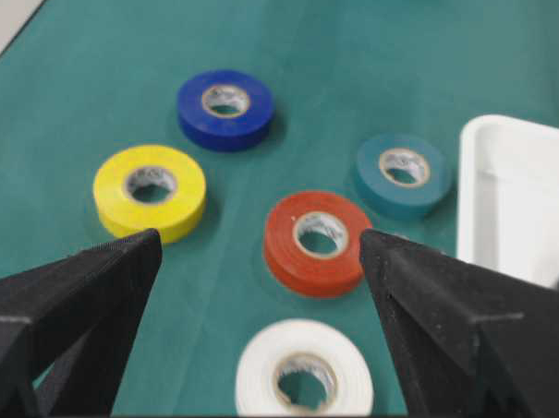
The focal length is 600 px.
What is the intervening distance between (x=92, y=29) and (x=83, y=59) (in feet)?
0.130

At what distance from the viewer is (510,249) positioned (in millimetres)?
414

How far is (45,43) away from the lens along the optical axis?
1.616 ft

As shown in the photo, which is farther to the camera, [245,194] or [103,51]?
[103,51]

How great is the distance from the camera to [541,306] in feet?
0.304

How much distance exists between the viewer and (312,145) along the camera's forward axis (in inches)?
17.92

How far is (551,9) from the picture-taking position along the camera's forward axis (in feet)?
2.014

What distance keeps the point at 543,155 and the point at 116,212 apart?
307 mm

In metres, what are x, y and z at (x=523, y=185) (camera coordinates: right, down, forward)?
(0.184, -0.018, 0.454)

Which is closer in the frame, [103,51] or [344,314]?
[344,314]

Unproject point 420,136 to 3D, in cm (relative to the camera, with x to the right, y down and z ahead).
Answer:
(11.1, -5.7, 47.4)

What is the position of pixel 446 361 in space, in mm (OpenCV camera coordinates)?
(34, 31, 121)

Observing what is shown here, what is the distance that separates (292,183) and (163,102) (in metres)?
0.123

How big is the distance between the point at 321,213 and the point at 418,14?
28.7 centimetres

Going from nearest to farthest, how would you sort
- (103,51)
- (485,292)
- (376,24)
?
(485,292) → (103,51) → (376,24)

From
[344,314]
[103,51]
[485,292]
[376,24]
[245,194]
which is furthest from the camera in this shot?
[376,24]

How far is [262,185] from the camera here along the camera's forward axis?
426 millimetres

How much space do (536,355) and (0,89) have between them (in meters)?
0.462

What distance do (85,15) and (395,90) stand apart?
275 mm

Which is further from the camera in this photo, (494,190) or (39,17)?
(39,17)

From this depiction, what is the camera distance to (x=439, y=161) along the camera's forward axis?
436 mm

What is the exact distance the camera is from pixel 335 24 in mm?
554

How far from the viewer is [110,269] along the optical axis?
0.384ft
